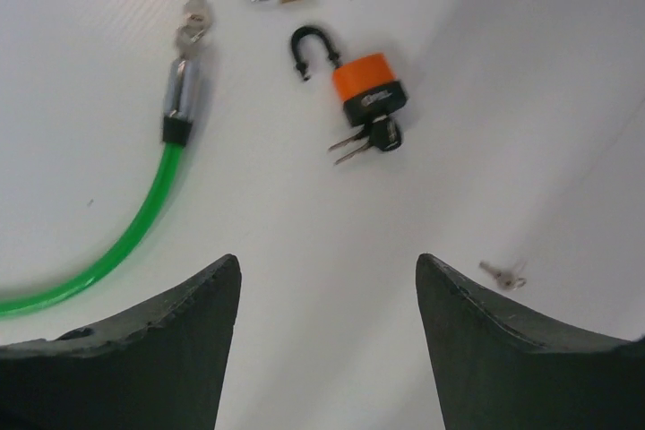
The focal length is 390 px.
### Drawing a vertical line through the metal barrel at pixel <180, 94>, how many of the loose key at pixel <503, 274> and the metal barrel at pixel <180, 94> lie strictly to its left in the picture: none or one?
None.

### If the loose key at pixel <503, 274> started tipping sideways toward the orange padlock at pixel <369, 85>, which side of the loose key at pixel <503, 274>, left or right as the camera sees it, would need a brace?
Left.

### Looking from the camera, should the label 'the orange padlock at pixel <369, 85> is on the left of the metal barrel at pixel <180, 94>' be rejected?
Yes.

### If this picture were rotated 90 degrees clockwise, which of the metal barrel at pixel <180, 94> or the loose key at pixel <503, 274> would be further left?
The loose key.

